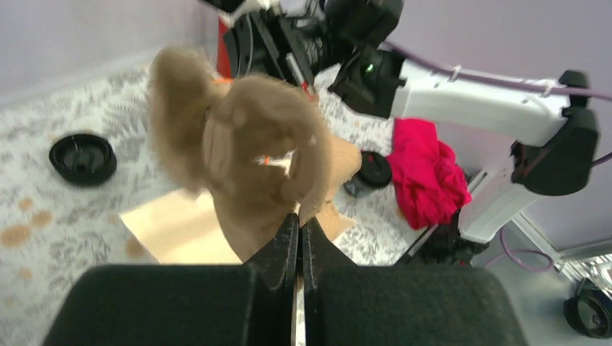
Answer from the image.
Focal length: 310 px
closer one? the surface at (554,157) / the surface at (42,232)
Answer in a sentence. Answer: In this photo, of the surface at (554,157) and the surface at (42,232), the one closer to the camera is the surface at (554,157).
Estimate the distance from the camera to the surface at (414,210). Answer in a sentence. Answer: Relative to the camera, the surface at (414,210) sits at a depth of 726 mm.
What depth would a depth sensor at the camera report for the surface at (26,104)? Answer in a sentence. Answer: The range from the camera to the surface at (26,104) is 595 mm.
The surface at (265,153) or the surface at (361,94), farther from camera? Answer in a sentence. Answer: Of the surface at (265,153) and the surface at (361,94), the camera is farther from the surface at (361,94).
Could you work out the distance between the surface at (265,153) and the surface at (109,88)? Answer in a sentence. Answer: Measured point to point, the surface at (265,153) and the surface at (109,88) are 659 mm apart.
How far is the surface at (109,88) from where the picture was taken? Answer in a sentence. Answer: The camera sees the surface at (109,88) at a depth of 661 mm.
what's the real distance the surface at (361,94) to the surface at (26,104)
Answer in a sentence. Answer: A string stretched from the surface at (361,94) to the surface at (26,104) would measure 653 mm.
